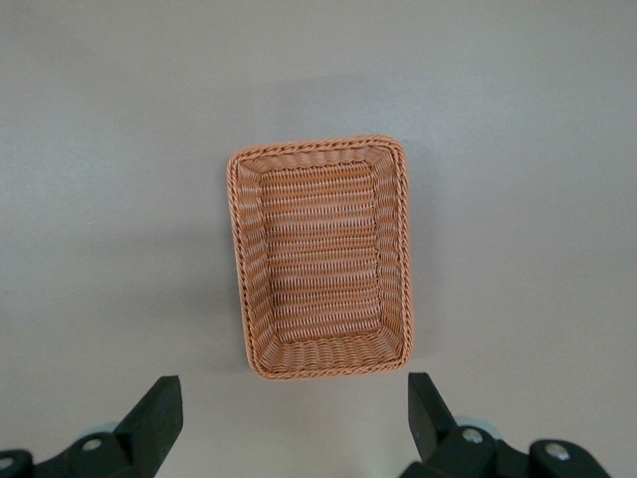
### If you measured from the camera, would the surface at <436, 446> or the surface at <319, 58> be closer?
That's the surface at <436, 446>.

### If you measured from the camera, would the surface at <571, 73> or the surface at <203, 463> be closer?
That's the surface at <571, 73>.

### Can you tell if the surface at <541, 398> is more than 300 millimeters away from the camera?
Yes

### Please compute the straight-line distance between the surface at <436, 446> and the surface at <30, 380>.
Straight line: 768 millimeters.

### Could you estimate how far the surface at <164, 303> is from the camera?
The depth is 619 millimeters.

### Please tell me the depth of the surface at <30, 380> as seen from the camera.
About 644 millimeters from the camera.

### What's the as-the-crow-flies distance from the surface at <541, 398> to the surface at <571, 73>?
approx 513 millimeters

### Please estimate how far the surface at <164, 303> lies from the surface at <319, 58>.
Somewhere around 447 millimeters.

